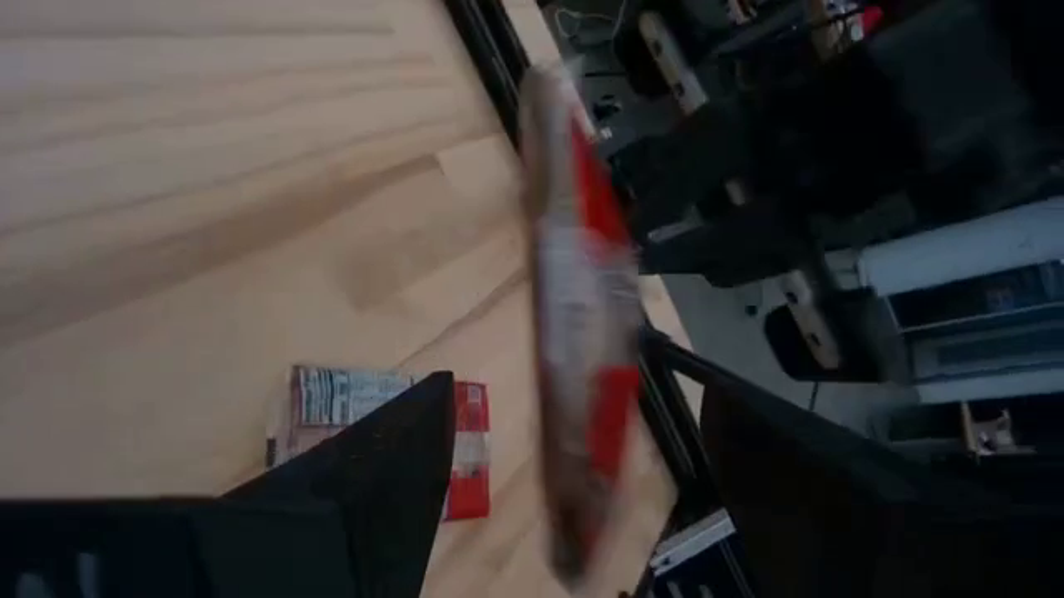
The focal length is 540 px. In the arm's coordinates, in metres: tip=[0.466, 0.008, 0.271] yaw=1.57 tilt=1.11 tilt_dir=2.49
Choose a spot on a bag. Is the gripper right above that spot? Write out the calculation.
Bag: at (574, 334)
Where the gripper would land: (556, 404)
Offset right in the image ≈ 0.001 m
Offset up in the image ≈ 0.015 m
Image right, in the arm's axes = (cos(yaw), sin(yaw)) = (cos(1.57), sin(1.57)) = (0.001, 1.000)
Image up, in the arm's axes = (-sin(yaw), cos(yaw)) = (-1.000, 0.001)
Move = offset right * image right + offset up * image up = 0.001 * (0.001, 1.000) + 0.015 * (-1.000, 0.001) = (-0.015, 0.001) m
Goal = tip + move = (0.466, 0.008) + (-0.015, 0.001) = (0.451, 0.009) m
Length of the move = sqrt((-0.015)^2 + 0.001^2) = 0.015 m
Lined up (within 0.02 m)? 0.015 < 0.02, so yes
